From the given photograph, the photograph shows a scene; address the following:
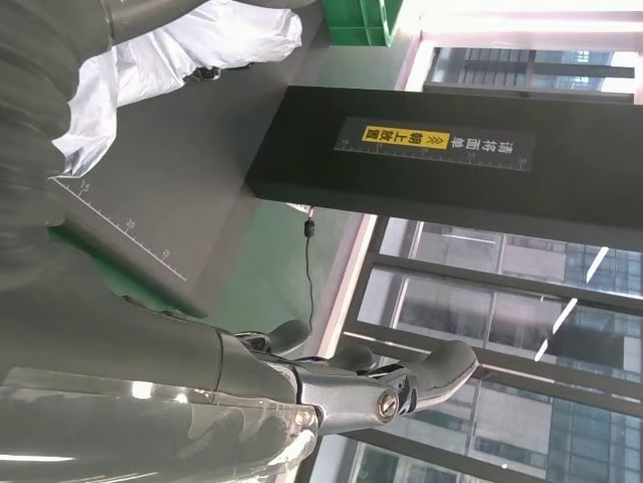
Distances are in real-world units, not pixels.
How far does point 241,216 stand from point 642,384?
241.7cm

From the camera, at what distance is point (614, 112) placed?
35.8 centimetres

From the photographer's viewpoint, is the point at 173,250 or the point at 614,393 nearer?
the point at 173,250

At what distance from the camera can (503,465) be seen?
2040mm

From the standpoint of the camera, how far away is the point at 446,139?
397mm

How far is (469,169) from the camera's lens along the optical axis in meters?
0.37

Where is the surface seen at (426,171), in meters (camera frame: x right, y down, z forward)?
(0.095, -0.063, 0.386)

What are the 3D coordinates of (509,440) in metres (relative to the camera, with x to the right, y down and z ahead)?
(0.952, 1.004, 2.086)

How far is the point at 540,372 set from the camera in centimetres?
219.4

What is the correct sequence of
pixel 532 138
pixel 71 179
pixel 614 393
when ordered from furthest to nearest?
pixel 614 393 > pixel 532 138 > pixel 71 179

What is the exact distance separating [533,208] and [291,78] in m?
0.30

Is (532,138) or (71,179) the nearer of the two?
(71,179)

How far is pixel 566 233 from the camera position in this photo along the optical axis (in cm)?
34.0

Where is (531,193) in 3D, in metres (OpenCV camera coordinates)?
(0.175, -0.040, 0.345)

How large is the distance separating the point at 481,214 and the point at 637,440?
7.506 ft

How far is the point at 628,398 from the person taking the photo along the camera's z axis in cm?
200.0

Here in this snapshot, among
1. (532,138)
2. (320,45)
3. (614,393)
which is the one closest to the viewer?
(532,138)

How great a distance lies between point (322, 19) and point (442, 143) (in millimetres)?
263

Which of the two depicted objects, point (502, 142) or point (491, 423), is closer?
point (502, 142)

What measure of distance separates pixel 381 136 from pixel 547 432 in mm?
2215

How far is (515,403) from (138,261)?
2317mm

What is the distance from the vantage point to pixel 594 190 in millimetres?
330

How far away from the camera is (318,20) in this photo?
537 mm
